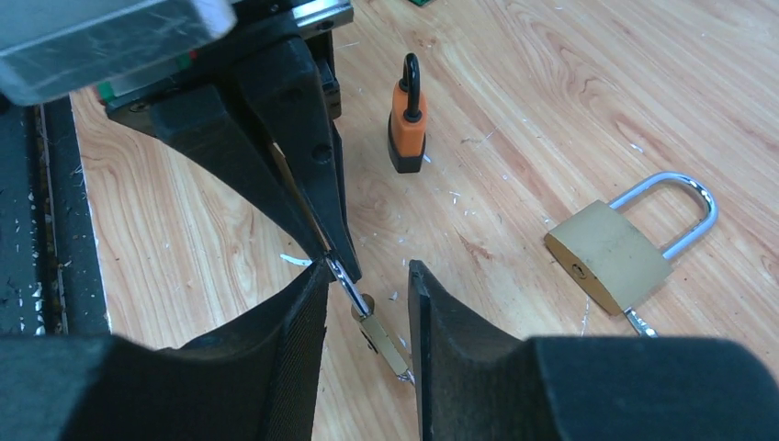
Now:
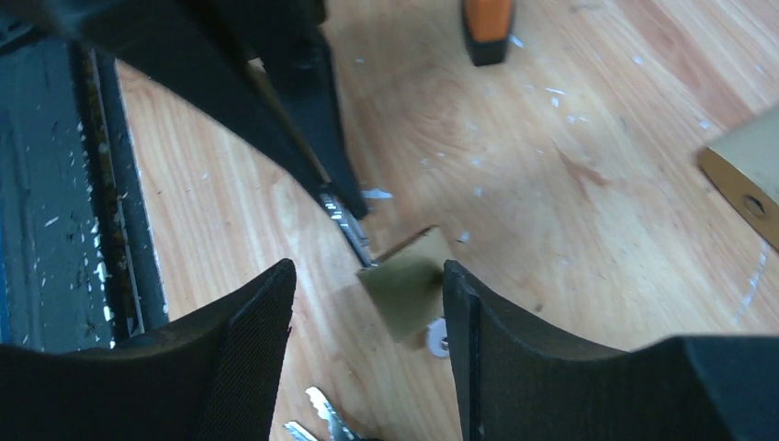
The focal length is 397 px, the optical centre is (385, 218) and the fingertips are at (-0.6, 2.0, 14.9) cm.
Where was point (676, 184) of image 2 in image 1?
[534, 258]
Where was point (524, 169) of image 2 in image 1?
[436, 246]
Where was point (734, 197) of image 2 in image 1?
[567, 265]
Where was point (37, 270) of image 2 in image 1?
out of view
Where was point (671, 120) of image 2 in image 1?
[528, 217]
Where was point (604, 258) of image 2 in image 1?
[493, 309]
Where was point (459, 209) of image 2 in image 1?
[390, 274]
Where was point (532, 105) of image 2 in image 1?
[439, 202]
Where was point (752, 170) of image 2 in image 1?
[575, 248]
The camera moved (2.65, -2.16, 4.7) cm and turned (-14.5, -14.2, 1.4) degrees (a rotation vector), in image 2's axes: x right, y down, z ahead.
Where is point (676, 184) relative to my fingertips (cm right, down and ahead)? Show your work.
Match in image 1: (534, 258)
Lens distortion: small
With the camera's turn undone = (534, 258) rotated by (14.5, 14.2, -1.4) degrees = (663, 149)
Parallax in y = 149 - 184 = -35 px
Pixels from centre = 149 - 218 = -69 px
Depth = (focal length · move down - pixels from centre · move ahead) / parallax = (397 · (-2.16) - (-69) · 4.7) / (-35) = (-857.52 - (-324.3)) / (-35) = -533.22 / (-35) = 15.2 cm
Right of the camera ≈ 11.3 cm
Down from the camera ≈ -1.3 cm
From the fingertips = (right, down, depth) - fingertips = (11.3, -1.3, 15.2) - (-0.6, 2.0, 14.9) = (11.9, -3.3, 0.3) cm
Between the fingers? no
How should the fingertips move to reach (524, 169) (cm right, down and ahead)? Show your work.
Match in image 1: (436, 246)
Lens distortion: small
With the camera's turn undone = (436, 246) rotated by (14.5, 14.2, -1.4) degrees = (543, 140)
Parallax in y = 140 - 169 = -29 px
Pixels from centre = 140 - 218 = -78 px
Depth = (focal length · move down - pixels from centre · move ahead) / parallax = (397 · (-2.16) - (-78) · 4.7) / (-29) = (-857.52 - (-366.6)) / (-29) = -490.92 / (-29) = 16.9 cm
Right of the camera = (x - centre x) · depth / focal length = (524 - 385) · 16.9 / 397 = 5.9 cm
Down from the camera = (y - centre y) · depth / focal length = (169 - 218) · 16.9 / 397 = -2.1 cm
From the fingertips = (right, down, depth) - fingertips = (5.9, -2.1, 16.9) - (-0.6, 2.0, 14.9) = (6.5, -4.1, 2.0) cm
Between the fingers? no
